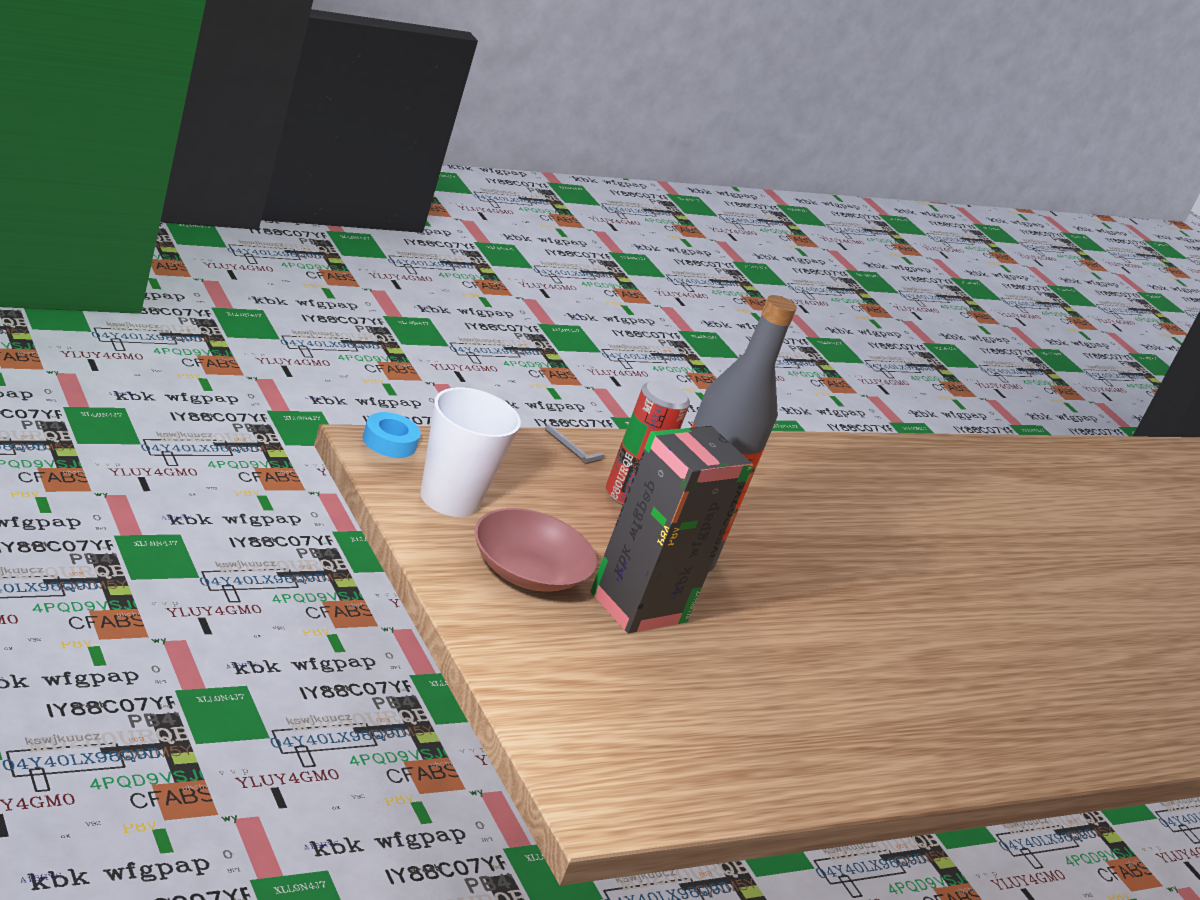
Operator: Does the camera see the box located at <670, 527> from a shorter distance than the hex key located at <573, 447>?
Robot: Yep
Operator: Out of the cup located at <463, 451> and the surface at <1077, 22>, which is closer in?
Robot: The cup located at <463, 451>
Operator: How far into the scene is the can located at <646, 417>, counting from the camera? Round it.
Robot: 1.9 m
Operator: From where the camera stands, is the surface at <485, 443> or the surface at <955, 166> closer?
Robot: The surface at <485, 443>
Operator: Which one's further back, the surface at <458, 437> or the surface at <130, 207>?
Robot: The surface at <130, 207>
